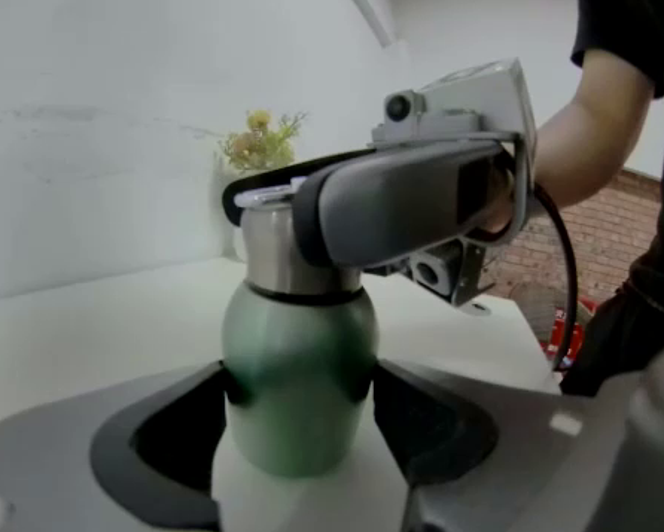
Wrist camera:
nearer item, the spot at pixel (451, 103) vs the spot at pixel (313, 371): spot at pixel (313, 371)
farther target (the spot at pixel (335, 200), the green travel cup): green travel cup
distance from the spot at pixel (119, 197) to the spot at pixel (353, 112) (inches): 41.8
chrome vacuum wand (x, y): No chrome vacuum wand visible
